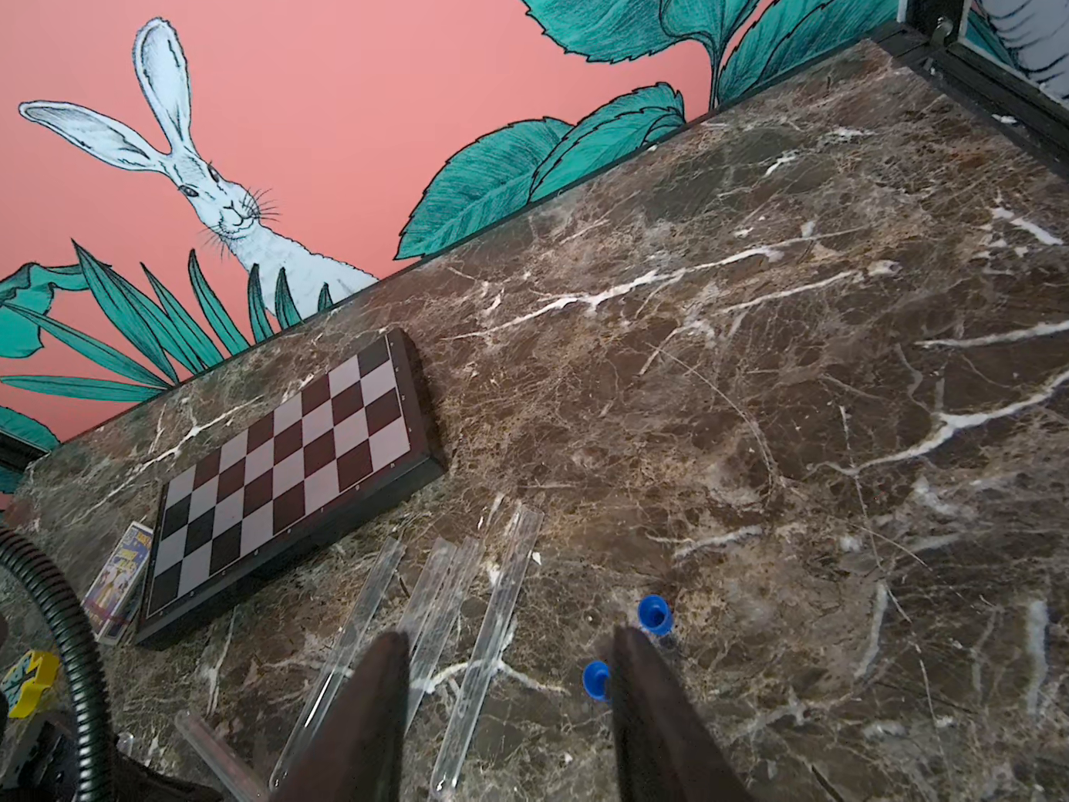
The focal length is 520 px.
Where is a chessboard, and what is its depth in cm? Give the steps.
Position in the image: (336, 456)
Edges: (145, 578), (422, 397)
Span in the image = sqrt((422 - 145)^2 + (578 - 397)^2) = 331 px
True span ≈ 28.4 cm
Depth = focal length * true span / span in the image = 520 * 28.4 / 331 = 44.6 cm
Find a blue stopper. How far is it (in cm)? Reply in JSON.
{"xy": [655, 617], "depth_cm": 27.3}
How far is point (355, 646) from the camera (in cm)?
35.0
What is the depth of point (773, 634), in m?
0.25
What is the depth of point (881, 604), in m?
0.24
